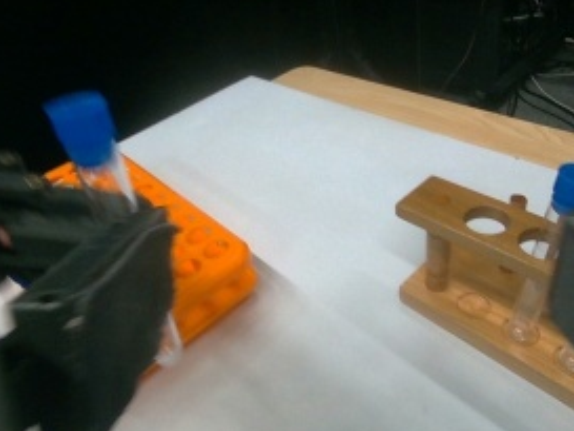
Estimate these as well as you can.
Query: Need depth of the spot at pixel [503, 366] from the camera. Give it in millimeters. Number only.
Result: 255
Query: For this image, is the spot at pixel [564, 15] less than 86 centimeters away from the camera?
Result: no
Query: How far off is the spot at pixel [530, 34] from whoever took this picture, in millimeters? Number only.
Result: 1666
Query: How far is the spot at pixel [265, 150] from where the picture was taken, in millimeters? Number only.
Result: 492
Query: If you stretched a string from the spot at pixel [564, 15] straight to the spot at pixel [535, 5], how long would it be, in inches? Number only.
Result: 8.4
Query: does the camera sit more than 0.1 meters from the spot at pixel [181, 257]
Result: yes
